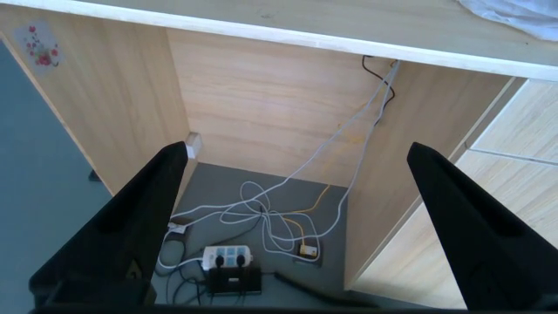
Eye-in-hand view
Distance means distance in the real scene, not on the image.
Measured point to point, the spot at pixel 368,19 and the spot at pixel 208,103 are 816 mm apart.
In this photo, of the spot at pixel 88,205 and the spot at pixel 135,111, the one closer to the camera is the spot at pixel 135,111.
The distance between the lens and the spot at pixel 208,103 is 1097 mm.
Seen from the camera, the spot at pixel 30,114 lies at a depth of 1482 mm.
Measured from the camera, the closer of the spot at pixel 368,19 and the spot at pixel 62,191 is the spot at pixel 368,19.
The camera is separated from the spot at pixel 236,111 by 1107 mm.
Between the spot at pixel 62,191 and the spot at pixel 135,111, the distance is 758 mm.
